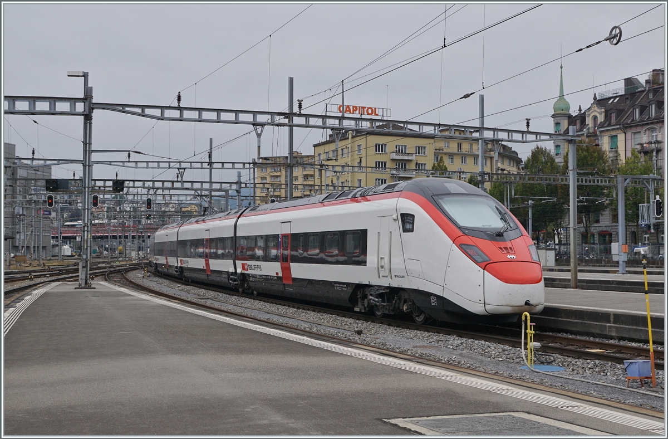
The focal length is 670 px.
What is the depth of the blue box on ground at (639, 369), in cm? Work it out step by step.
Edge pixels: (625, 368), (651, 368)
True size: about 34.8 cm
Size in pixels = 651 - 625 = 26 px
Distance = focal length * true size / size in pixels = 670 * 34.8 / 26 = 896.8 cm
